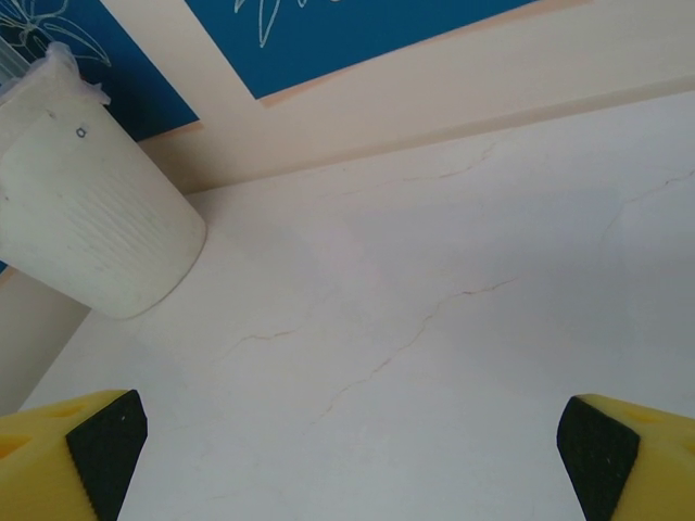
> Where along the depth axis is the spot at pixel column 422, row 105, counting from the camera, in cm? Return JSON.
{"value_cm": 51.7}
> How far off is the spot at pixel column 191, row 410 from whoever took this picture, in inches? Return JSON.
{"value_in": 18.1}
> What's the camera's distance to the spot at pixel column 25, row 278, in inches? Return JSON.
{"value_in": 27.8}
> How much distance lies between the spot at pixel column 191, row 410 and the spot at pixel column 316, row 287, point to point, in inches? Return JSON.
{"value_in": 7.5}
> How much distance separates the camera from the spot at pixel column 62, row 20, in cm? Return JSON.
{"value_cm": 59.5}
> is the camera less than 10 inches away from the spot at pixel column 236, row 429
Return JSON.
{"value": false}
